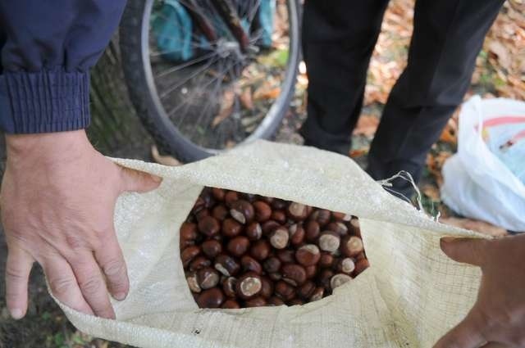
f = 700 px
What distance separates the cream colored sack from the camera?
A. 50.6cm
B. 82.6cm
B

What depth would a depth sensor at the camera report for the pile of chestnut?
A. 207.0cm
B. 43.4cm
C. 94.8cm
D. 19.9cm
C

